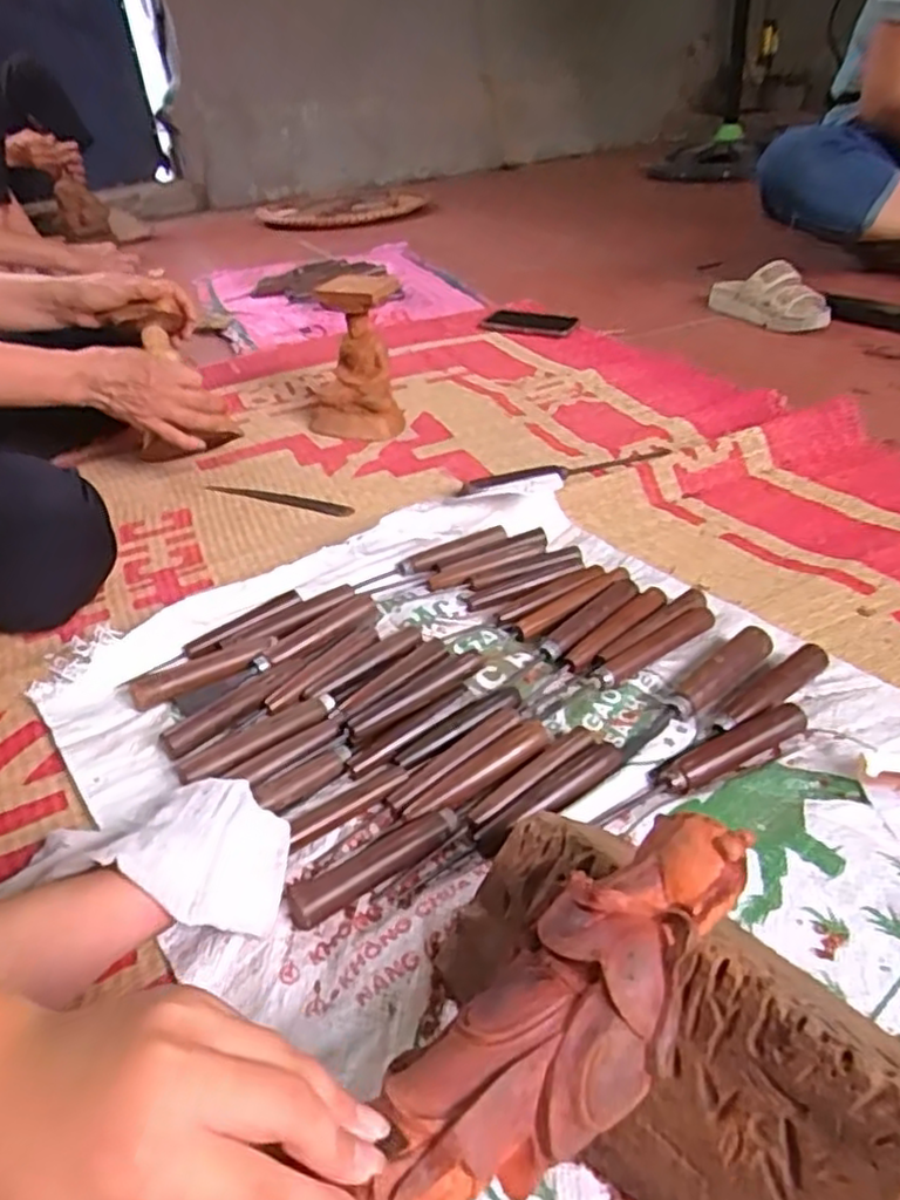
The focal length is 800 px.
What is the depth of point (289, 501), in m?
0.886
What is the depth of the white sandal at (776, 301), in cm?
127.2
